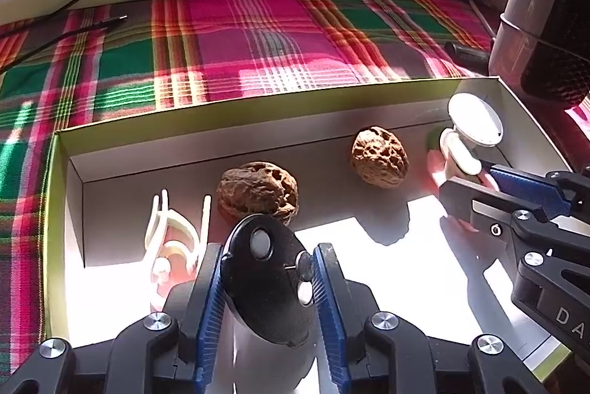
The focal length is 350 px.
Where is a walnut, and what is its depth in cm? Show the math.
Position in the image: (378, 158)
Endpoints: (367, 182), (392, 133)
Size in the image = sqrt((392 - 367)^2 + (182 - 133)^2) = 55 px
Physical size ≈ 2.5 cm
Distance = focal length * physical size / size in the image = 350 * 2.5 / 55 = 15.9 cm
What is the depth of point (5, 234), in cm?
12.7
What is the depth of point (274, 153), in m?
0.169
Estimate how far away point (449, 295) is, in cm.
13.3
